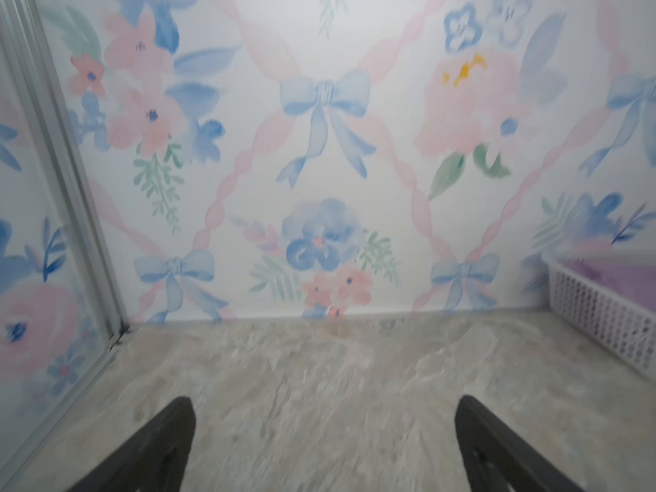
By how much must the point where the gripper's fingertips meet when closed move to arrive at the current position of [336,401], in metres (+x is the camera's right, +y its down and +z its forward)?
(0.012, 0.147, 0.278)

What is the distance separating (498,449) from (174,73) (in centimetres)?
52.1

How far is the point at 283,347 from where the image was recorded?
464mm

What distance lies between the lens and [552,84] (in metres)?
0.473

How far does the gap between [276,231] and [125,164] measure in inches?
10.19

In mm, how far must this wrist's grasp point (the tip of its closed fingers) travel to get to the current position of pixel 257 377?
355

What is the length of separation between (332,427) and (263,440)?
8.4 centimetres

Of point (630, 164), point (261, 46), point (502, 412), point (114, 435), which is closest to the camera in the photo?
point (114, 435)

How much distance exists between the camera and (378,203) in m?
0.508

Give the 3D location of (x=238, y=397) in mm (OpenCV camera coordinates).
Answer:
(-124, 196, 376)

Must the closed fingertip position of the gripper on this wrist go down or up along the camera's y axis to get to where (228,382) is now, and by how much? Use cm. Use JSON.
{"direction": "down", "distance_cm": 13.5}

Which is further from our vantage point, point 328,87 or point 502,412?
point 328,87

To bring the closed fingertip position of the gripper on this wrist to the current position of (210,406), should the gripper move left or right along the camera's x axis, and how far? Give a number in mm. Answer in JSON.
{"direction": "left", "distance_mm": 156}

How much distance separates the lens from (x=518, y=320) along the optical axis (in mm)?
553

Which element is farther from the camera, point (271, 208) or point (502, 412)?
point (271, 208)

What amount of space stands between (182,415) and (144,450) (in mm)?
17

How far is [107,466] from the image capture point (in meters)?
0.063

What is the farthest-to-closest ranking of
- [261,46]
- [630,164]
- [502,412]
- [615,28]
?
[630,164] → [615,28] → [261,46] → [502,412]

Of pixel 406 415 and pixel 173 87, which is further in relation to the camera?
pixel 173 87

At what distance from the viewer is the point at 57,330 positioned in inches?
16.48

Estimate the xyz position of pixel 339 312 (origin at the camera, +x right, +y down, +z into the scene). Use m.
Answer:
(0.023, 0.131, 0.571)

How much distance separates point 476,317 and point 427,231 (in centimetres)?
19.6

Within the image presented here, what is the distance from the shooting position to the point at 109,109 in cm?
41.4

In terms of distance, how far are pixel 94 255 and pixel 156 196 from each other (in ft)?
0.466

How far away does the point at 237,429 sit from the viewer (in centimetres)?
33.4

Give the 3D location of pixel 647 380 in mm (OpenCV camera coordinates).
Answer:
(486, 192, 417)

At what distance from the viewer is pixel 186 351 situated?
0.453 meters
